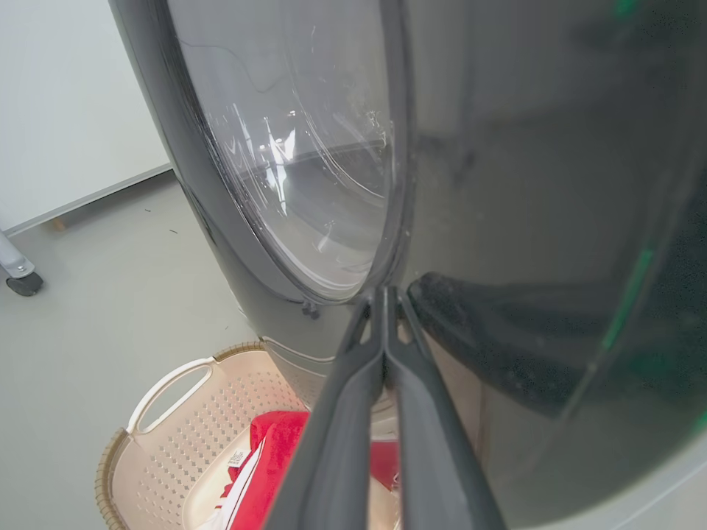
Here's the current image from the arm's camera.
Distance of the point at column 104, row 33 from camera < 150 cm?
yes
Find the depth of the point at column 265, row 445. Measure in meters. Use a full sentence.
The point at column 265, row 445 has a depth from the camera of 0.382 m.
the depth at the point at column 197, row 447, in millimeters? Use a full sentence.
The z-distance from the camera to the point at column 197, row 447 is 420 mm.
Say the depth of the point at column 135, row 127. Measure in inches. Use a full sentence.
Looking through the camera, the point at column 135, row 127 is about 38.3 in away.
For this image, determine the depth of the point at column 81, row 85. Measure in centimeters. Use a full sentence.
The point at column 81, row 85 has a depth from the camera of 85.9 cm.
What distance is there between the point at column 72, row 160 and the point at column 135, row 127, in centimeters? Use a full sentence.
The distance from the point at column 72, row 160 to the point at column 135, row 127 is 17.1 cm.
